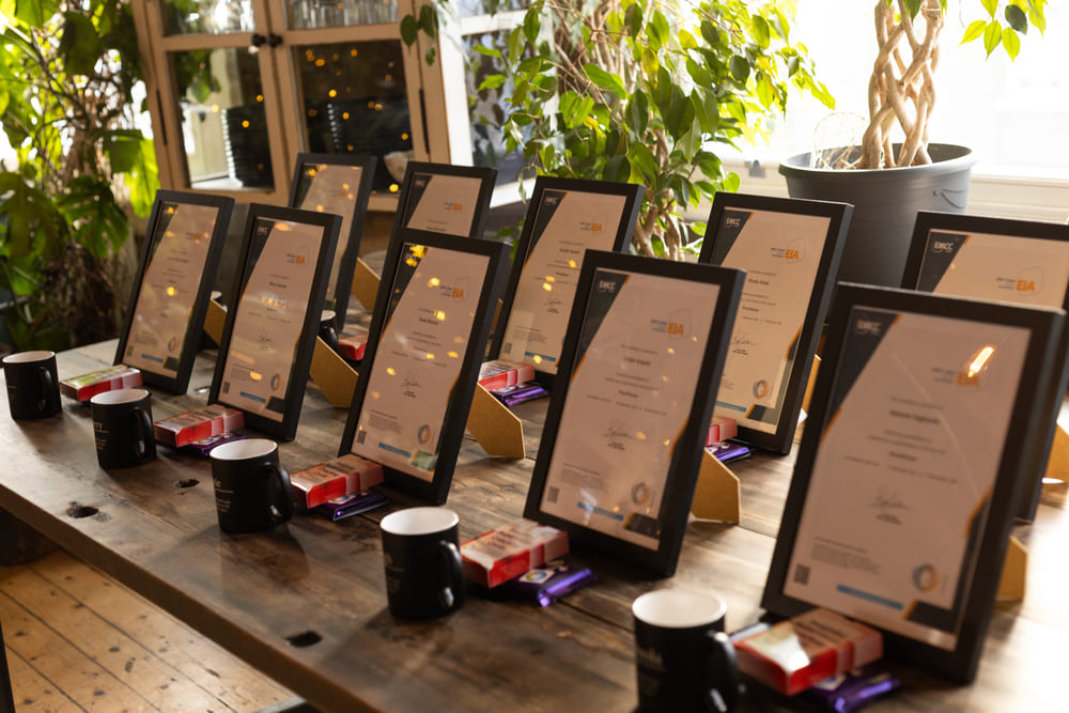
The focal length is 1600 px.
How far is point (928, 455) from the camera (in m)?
1.439
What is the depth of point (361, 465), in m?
1.904
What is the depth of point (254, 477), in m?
1.801
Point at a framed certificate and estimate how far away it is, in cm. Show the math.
Pixel: (633, 404)
Edge pixels: (601, 548), (662, 260)
Size in pixels = √((662 − 601)² + (548 − 260)²) = 294 px
Physical size ≈ 30.3 cm
Depth = focal length × physical size ÷ size in pixels = 1600 × 30.3 ÷ 294 = 164.9 cm
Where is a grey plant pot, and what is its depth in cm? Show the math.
Pixel: (884, 205)
Edge pixels: (792, 197), (967, 184)
Size in pixels = √((967 − 792)² + (197 − 184)²) = 175 px
Physical size ≈ 27.5 cm
Depth = focal length × physical size ÷ size in pixels = 1600 × 27.5 ÷ 175 = 251.4 cm
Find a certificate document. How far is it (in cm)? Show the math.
Pixel: (905, 470)
Edge pixels: (867, 621), (944, 316)
Size in pixels = √((944 − 867)² + (621 − 316)²) = 315 px
Physical size ≈ 28.4 cm
Depth = focal length × physical size ÷ size in pixels = 1600 × 28.4 ÷ 315 = 144.3 cm
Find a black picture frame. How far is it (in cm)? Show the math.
Pixel: (687, 433)
Edge pixels: (617, 555), (662, 260)
Size in pixels = √((662 − 617)² + (555 − 260)²) = 298 px
Physical size ≈ 30.0 cm
Depth = focal length × physical size ÷ size in pixels = 1600 × 30.0 ÷ 298 = 161.1 cm
